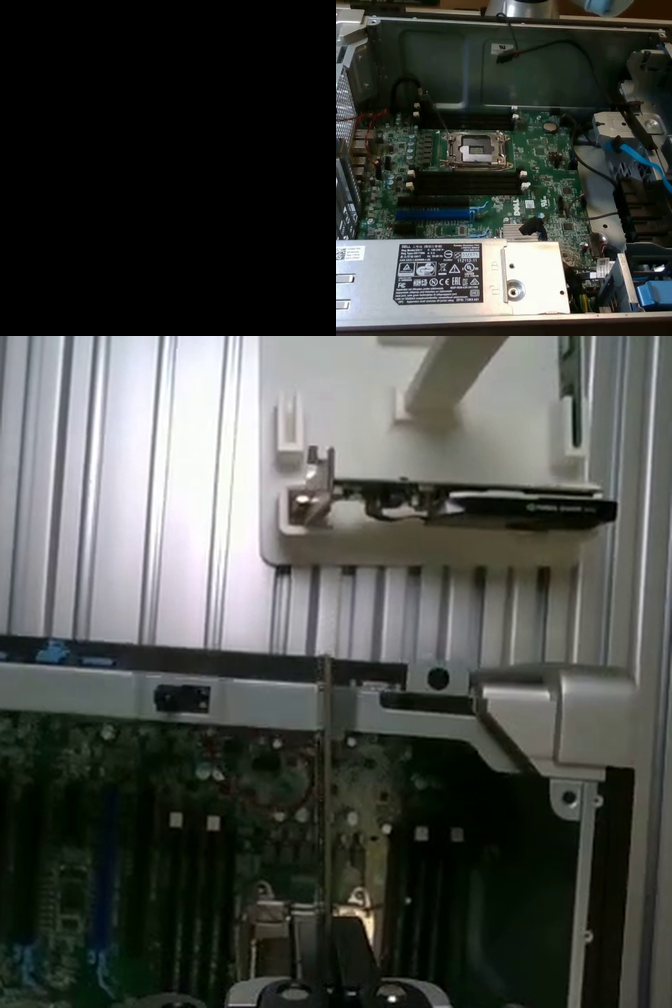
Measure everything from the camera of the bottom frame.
<question>The graphics card at (492, 506) or the spot at (423, 811), farther from camera?</question>
<answer>the spot at (423, 811)</answer>
<question>The spot at (500, 493) or the white holder at (330, 413), farther from camera?</question>
<answer>the white holder at (330, 413)</answer>
<question>The spot at (488, 376) or the spot at (447, 376), farther from camera?</question>
<answer>the spot at (488, 376)</answer>
<question>Find the depth of the motherboard at (116, 865). (Unit: centimetres)</question>
<answer>39.3 centimetres</answer>
<question>Straight-line distance, the spot at (500, 493) to the motherboard at (116, 865), in centimetres?</question>
<answer>28.9 centimetres</answer>
